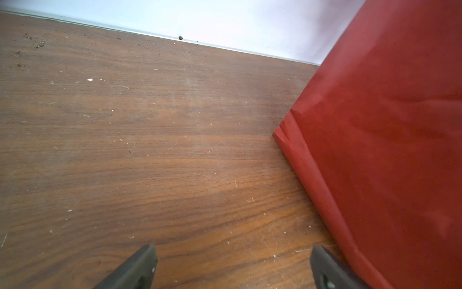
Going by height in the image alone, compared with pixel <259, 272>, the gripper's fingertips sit higher.
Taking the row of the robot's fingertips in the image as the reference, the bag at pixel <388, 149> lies above it.
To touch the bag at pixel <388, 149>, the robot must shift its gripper 13.0 centimetres right, 3.1 centimetres up and 5.8 centimetres forward.
